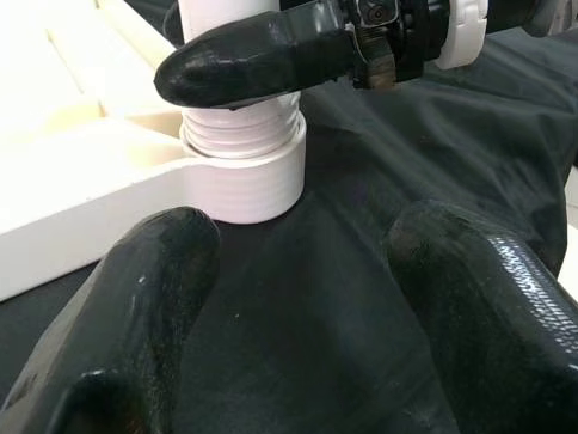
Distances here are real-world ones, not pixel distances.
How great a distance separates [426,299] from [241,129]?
0.12 meters

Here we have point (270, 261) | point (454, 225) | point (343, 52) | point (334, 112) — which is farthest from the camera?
point (334, 112)

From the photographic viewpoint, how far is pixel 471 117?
28.5 centimetres

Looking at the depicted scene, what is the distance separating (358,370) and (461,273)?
0.12 metres

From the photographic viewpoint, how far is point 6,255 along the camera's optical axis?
0.569 feet

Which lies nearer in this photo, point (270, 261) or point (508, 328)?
point (508, 328)

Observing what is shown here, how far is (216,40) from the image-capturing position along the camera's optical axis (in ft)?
0.50

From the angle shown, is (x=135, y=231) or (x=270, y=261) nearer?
(x=135, y=231)

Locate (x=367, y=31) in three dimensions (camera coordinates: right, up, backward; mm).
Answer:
(25, 59, -155)

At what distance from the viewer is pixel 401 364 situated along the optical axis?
18.1 cm

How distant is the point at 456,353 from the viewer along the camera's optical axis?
7.4cm

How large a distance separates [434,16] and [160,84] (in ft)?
0.30

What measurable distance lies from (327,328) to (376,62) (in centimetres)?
10.0

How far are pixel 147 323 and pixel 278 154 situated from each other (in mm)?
146

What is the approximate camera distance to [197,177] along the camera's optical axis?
202mm

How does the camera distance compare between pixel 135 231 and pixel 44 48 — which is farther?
pixel 44 48

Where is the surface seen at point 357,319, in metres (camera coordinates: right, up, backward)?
(0.027, -0.040, -0.193)

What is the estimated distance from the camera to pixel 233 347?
185 mm

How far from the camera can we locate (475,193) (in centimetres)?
24.6

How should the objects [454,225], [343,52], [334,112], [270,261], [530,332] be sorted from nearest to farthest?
[530,332]
[454,225]
[343,52]
[270,261]
[334,112]

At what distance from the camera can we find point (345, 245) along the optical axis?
21.9 cm

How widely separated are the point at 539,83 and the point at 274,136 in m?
0.22

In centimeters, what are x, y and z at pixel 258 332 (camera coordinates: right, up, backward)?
(-1.2, -4.5, -19.0)
